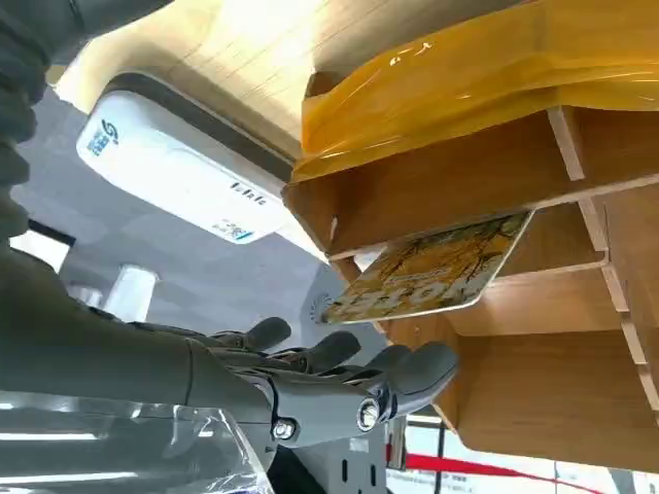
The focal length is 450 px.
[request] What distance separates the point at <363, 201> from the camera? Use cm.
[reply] It's roughly 18.8 cm from the lens.
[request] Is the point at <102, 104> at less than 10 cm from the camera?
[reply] Nope
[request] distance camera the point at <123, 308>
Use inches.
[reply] The depth is 115.0 in.
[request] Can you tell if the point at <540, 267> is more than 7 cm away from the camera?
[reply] Yep
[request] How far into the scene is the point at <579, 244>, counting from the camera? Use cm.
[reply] The depth is 14.3 cm.
